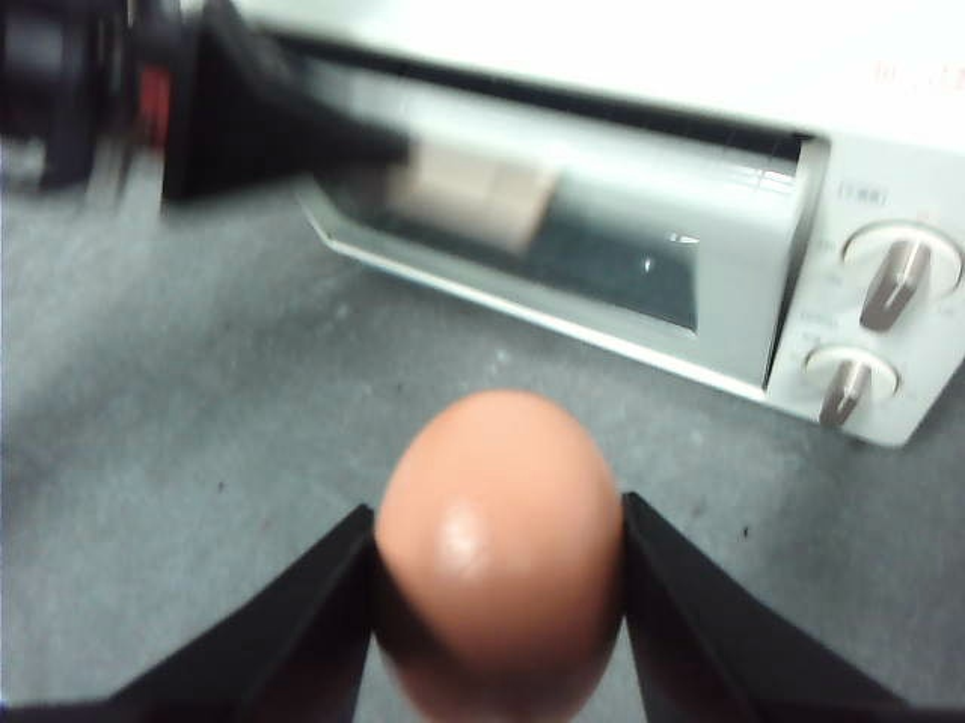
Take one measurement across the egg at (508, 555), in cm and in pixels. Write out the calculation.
Actual size ≈ 3.6 cm
Edge pixels: (379, 555), (620, 555)
Apparent size = 620 - 379 = 241 px
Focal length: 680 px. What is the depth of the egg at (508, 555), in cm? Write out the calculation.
Depth = focal length × actual size / apparent size = 680 × 3.6 / 241 = 10.2 cm
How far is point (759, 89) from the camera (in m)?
0.21
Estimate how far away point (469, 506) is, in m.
0.10
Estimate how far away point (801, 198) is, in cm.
23.0
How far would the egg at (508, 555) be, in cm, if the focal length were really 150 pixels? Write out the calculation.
Depth = focal length × actual size / apparent size = 150 × 3.6 / 241 = 2.2 cm
